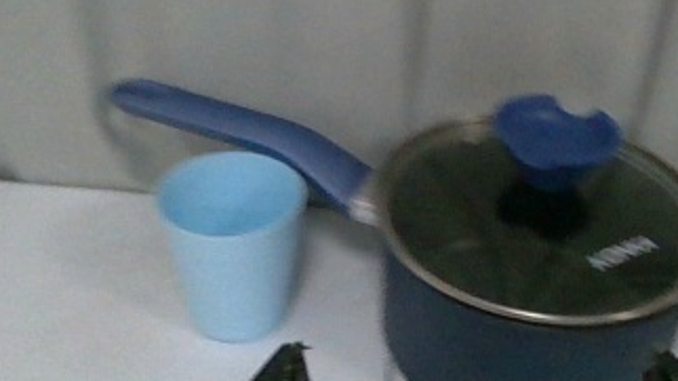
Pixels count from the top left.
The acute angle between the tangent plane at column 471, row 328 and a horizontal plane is 84 degrees.
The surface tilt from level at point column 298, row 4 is 85 degrees.
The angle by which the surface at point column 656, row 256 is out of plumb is 75 degrees.
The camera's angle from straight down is 54 degrees.
